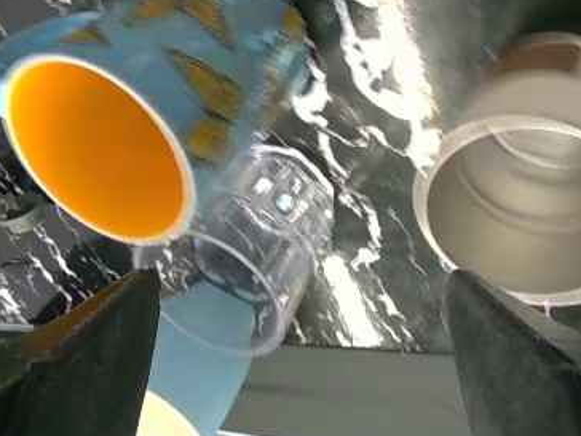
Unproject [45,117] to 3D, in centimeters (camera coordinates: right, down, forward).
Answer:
(-9.7, -4.0, 24.9)

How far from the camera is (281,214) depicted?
0.377 meters

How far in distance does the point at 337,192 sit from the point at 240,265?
0.106 meters

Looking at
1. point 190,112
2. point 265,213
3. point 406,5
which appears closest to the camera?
point 190,112

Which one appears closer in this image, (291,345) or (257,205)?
(257,205)

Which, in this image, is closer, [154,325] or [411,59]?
[154,325]

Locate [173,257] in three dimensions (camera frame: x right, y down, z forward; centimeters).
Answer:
(-8.3, 2.8, 44.9)

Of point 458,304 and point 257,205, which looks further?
point 257,205

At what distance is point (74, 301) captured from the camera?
22.13 inches

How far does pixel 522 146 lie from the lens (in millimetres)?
278

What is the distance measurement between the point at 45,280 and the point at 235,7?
0.388 m

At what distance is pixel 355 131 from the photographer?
1.055ft

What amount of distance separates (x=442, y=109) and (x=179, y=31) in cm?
12.9

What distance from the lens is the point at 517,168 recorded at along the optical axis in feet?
0.914

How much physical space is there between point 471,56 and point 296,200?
5.36 inches

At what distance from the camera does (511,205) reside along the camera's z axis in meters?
0.267

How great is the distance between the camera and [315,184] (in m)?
0.355

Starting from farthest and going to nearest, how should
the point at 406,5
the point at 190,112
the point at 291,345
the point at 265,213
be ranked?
the point at 291,345, the point at 265,213, the point at 406,5, the point at 190,112

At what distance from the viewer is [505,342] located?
0.107m

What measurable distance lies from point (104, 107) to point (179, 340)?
7.10 inches

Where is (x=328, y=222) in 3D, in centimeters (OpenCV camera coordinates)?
(2.2, 0.3, 37.0)

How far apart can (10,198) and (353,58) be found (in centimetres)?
28.9

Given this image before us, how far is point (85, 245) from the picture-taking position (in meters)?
0.498
